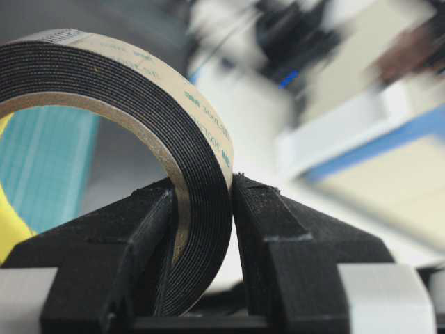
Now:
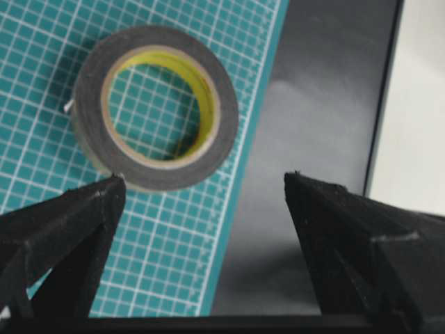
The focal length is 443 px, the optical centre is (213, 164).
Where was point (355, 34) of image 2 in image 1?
hidden
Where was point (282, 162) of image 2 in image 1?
hidden
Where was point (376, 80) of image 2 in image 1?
hidden
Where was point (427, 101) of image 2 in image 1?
hidden
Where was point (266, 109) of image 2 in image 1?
[84, 208]
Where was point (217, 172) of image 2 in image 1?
hidden
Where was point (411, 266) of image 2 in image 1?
on the gripper
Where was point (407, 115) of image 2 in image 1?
hidden
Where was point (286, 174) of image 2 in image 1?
moved
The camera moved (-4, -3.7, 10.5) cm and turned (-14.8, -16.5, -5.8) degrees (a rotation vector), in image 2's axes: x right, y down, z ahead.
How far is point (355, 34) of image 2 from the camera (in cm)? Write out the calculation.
Same point in image 1: hidden, so can't triangulate
Estimated depth ≈ 42.1 cm
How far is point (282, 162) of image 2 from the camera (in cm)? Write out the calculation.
Same point in image 1: hidden, so can't triangulate
Estimated depth ≈ 37.5 cm
